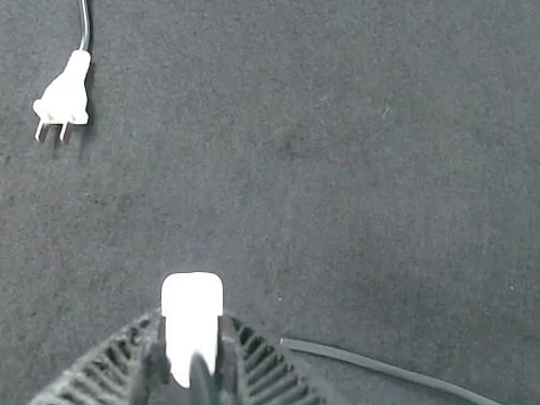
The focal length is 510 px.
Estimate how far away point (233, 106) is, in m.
0.242
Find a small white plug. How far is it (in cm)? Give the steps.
Location: (63, 102)
Opposite edges: (42, 94), (86, 96)
Size in pixels = √((86 - 42)² + (96 - 94)²) = 44 px
Actual size ≈ 1.9 cm
Depth = focal length · actual size / size in pixels = 510 · 1.9 / 44 = 22.0 cm
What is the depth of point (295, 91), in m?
0.243
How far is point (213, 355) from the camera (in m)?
0.123
